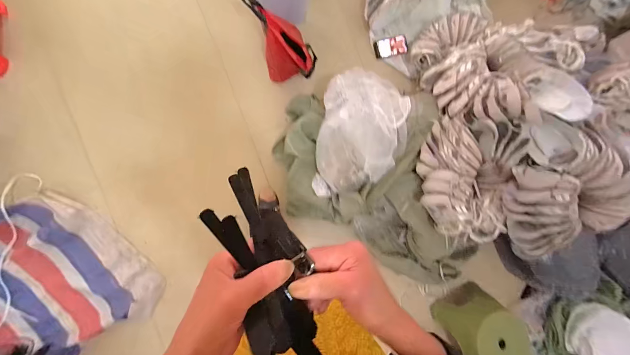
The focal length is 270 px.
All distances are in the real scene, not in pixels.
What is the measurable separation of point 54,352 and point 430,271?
148.9 centimetres

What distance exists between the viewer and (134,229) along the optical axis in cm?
110.9

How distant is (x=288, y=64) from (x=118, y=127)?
731 millimetres

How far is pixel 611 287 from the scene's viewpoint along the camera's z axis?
1251 millimetres

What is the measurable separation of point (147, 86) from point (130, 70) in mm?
84

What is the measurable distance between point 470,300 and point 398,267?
1.164 ft

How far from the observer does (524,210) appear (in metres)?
0.97

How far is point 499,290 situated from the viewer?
1439 mm

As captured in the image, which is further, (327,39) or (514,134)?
(327,39)

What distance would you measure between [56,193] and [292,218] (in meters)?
0.88

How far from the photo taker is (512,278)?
1.36m

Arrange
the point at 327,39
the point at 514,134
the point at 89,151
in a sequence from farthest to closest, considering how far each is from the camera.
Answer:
the point at 327,39, the point at 89,151, the point at 514,134

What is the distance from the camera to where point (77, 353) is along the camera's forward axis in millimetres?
1004

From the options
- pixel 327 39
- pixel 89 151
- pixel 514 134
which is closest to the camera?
pixel 514 134

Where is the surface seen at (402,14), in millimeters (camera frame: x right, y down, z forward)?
(408, -757, 1268)

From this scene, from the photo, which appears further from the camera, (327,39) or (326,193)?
(327,39)

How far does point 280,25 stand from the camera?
38.80 inches

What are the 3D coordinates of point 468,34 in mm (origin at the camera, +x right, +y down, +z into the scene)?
(663, -613, 1171)

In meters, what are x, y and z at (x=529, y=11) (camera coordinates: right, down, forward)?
(1.236, -0.955, 1.570)

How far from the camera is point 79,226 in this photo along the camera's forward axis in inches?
38.81

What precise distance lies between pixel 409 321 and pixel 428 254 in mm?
1034

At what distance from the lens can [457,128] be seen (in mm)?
1013

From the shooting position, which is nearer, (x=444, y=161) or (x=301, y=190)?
(x=444, y=161)
